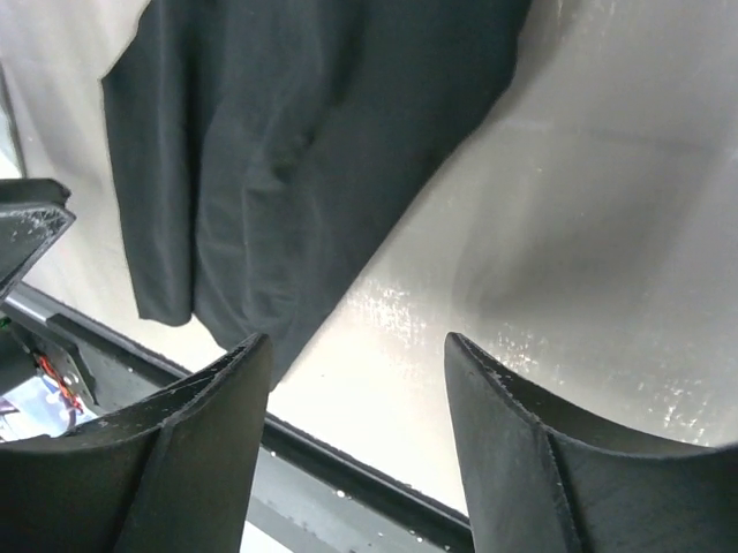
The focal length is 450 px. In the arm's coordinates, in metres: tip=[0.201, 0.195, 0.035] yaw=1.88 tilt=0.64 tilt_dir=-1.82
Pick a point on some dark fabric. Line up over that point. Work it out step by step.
Dark fabric: pixel (278, 127)
Where the gripper would land: (395, 303)
Offset right in the picture: about -0.045 m
Offset up in the picture: about 0.059 m
Picture right, in the arm's axes = (cos(yaw), sin(yaw)) = (cos(1.88), sin(1.88)) = (-0.304, 0.953)
Picture up, in the arm's axes = (-sin(yaw), cos(yaw)) = (-0.953, -0.304)
Move = offset right * picture right + offset up * picture up = -0.045 * (-0.304, 0.953) + 0.059 * (-0.953, -0.304) = (-0.043, -0.061) m
Target = tip + move = (0.201, 0.195) + (-0.043, -0.061) = (0.158, 0.134) m
Length of the move = sqrt((-0.043)^2 + (-0.061)^2) = 0.075 m
Lined up already (within 0.02 m)? 0.075 >= 0.02, so no
